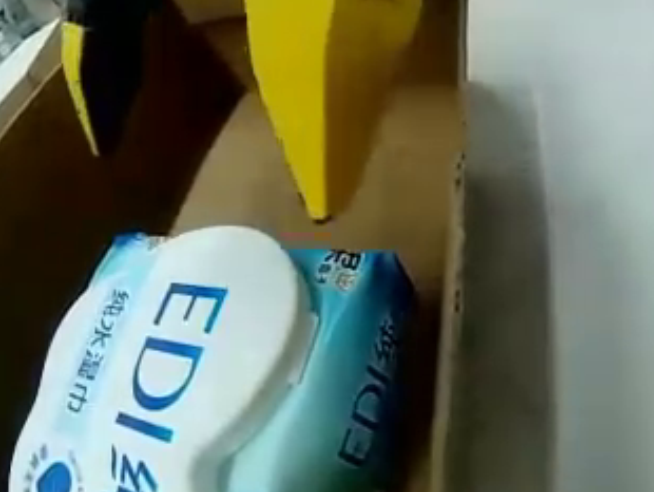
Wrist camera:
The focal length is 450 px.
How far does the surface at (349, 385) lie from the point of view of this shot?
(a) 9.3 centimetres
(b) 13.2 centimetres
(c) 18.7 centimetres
(a)
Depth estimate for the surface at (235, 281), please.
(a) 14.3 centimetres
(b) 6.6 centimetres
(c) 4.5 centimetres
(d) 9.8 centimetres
(d)
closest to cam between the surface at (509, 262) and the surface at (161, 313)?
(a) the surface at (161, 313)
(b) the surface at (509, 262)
(a)
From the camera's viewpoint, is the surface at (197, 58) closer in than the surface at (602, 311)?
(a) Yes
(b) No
(b)
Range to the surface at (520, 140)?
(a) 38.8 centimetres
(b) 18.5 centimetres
(b)
